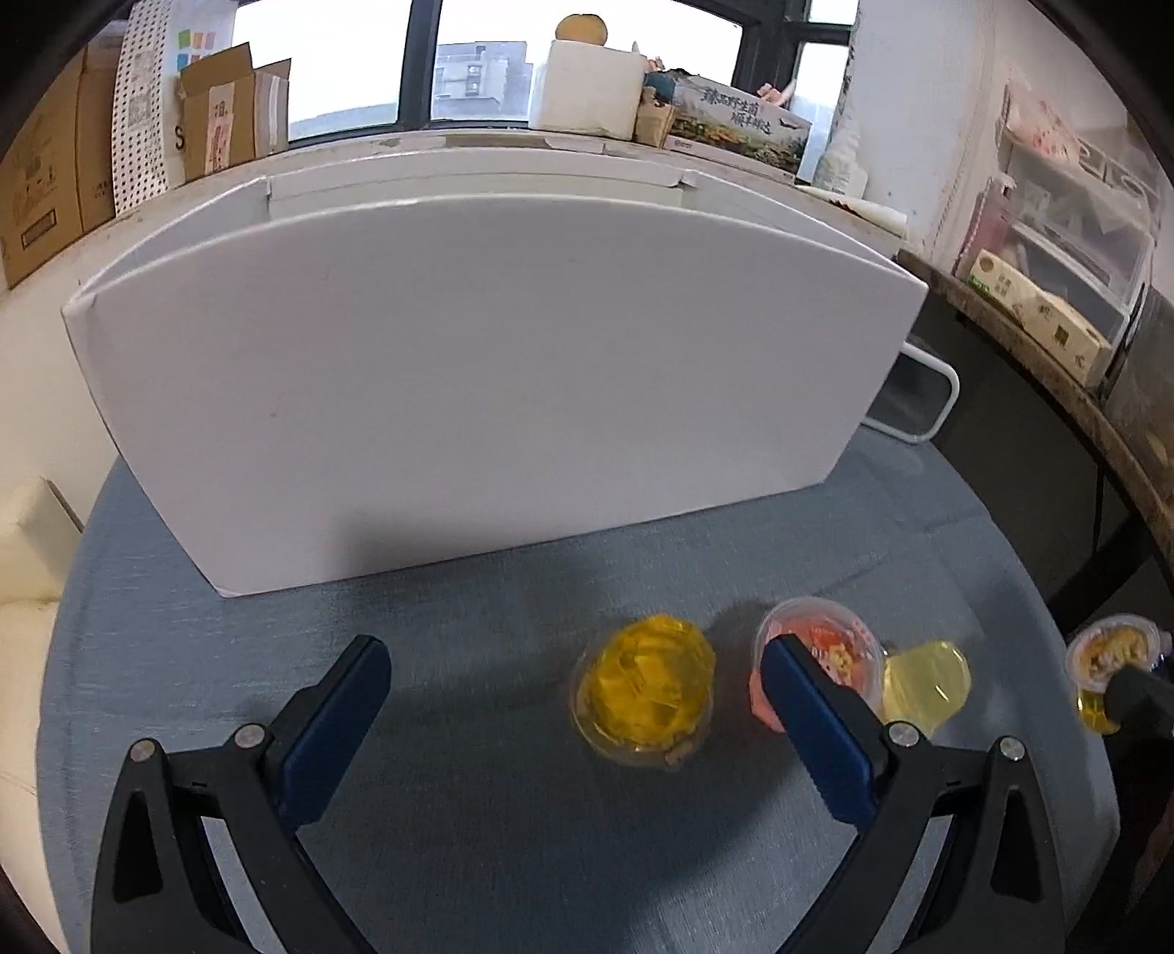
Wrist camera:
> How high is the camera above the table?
Approximately 13.4 cm
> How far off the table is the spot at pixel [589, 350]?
Approximately 8.0 cm
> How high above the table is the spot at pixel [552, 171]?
Approximately 10.4 cm
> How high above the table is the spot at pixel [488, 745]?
Approximately 0.0 cm
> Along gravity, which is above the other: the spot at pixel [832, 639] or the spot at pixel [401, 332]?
The spot at pixel [401, 332]
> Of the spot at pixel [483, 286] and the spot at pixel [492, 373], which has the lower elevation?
The spot at pixel [492, 373]
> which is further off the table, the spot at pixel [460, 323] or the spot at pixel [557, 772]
The spot at pixel [460, 323]
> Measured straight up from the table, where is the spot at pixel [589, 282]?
Approximately 9.9 cm
